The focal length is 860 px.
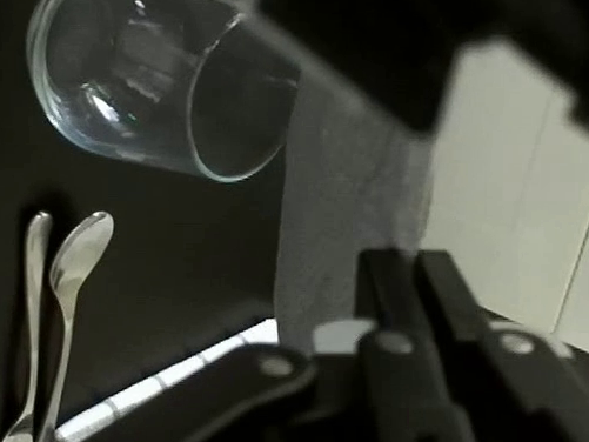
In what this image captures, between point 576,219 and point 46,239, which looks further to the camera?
point 576,219

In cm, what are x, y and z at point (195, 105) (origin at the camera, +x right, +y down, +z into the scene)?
(-3.7, -4.4, 32.2)

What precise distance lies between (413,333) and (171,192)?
0.359 meters

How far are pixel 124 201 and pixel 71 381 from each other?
106 mm

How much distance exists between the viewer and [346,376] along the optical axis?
5.02 inches

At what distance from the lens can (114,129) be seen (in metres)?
0.374

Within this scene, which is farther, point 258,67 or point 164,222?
point 164,222

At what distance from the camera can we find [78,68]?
370 mm

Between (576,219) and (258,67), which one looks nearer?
(258,67)

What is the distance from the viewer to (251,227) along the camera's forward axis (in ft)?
1.817

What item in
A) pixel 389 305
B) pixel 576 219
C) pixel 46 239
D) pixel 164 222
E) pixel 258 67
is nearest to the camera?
pixel 389 305

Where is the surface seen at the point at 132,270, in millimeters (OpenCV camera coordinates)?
(-91, 28, 476)

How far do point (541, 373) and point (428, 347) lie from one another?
0.016 m

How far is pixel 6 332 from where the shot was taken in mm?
419

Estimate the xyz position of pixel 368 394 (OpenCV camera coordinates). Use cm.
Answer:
(0.9, 2.2, 11.1)

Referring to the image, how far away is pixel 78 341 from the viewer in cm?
46.1

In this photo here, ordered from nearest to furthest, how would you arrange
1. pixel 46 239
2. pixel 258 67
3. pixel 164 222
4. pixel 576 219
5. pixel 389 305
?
pixel 389 305, pixel 258 67, pixel 46 239, pixel 164 222, pixel 576 219

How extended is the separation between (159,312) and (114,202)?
9.1 cm

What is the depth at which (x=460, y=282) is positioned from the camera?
153mm

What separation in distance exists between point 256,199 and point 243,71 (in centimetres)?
21.2

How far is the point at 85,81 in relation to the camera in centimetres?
37.4

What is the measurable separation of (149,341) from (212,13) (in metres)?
0.242

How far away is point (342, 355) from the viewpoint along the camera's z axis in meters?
0.134
